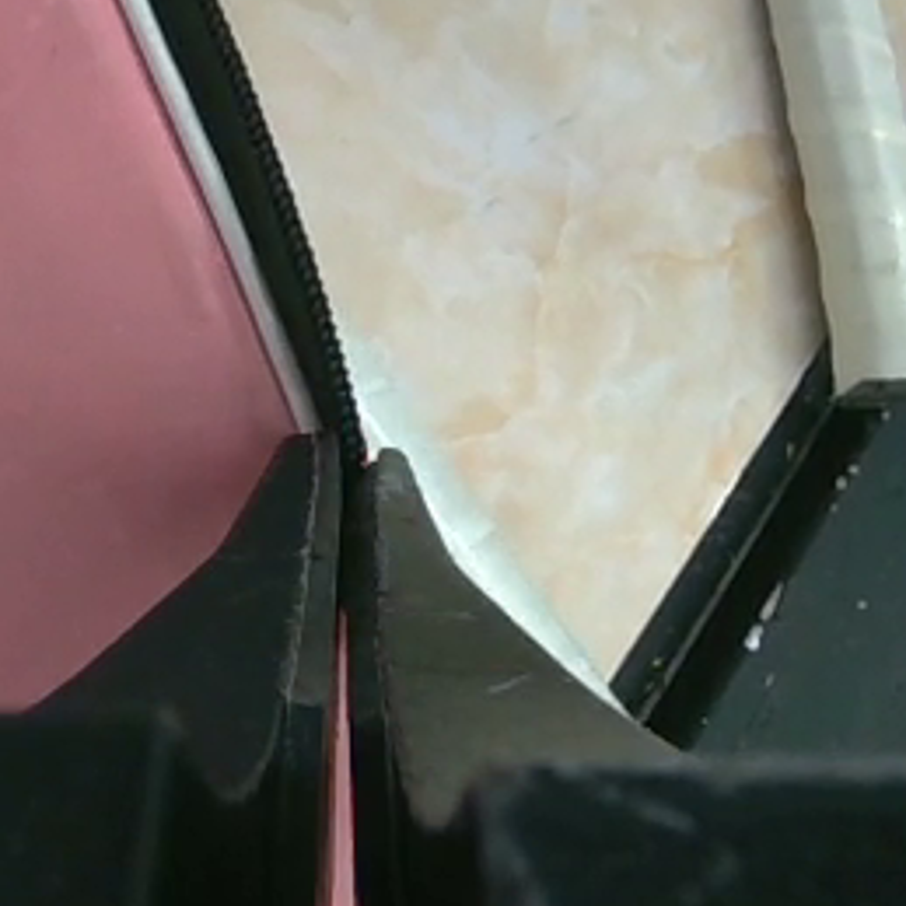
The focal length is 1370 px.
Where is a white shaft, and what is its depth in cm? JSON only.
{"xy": [893, 323], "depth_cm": 30.0}
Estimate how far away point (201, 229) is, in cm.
14.7
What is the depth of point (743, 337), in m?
0.310
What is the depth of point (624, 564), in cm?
28.1
